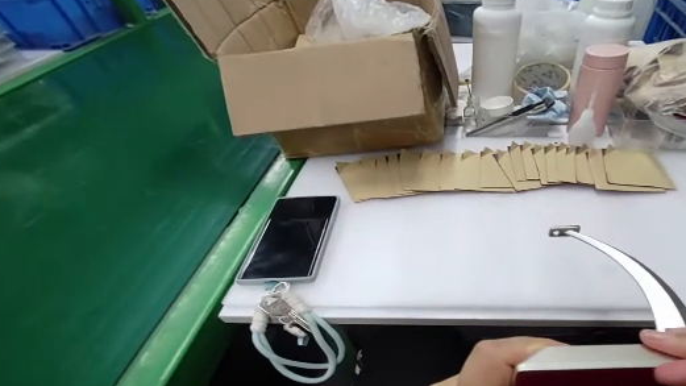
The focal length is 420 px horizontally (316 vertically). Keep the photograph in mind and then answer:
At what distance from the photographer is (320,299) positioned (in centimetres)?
39.6

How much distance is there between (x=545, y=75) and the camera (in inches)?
27.31

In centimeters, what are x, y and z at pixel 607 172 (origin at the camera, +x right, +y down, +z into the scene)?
(32.5, -4.1, 48.6)

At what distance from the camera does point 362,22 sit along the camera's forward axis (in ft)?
2.118

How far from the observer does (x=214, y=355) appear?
1.347 feet

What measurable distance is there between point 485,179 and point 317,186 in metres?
0.209

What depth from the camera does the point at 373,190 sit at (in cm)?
53.8

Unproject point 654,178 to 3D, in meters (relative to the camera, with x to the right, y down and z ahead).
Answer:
(0.378, -0.033, 0.463)

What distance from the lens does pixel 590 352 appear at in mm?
128

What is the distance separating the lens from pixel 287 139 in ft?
2.110

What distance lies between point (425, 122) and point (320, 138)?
0.140 metres

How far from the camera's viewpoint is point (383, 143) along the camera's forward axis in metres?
0.597

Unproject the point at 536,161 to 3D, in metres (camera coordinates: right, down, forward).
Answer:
(0.250, -0.058, 0.534)

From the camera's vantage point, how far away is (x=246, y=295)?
0.422 metres
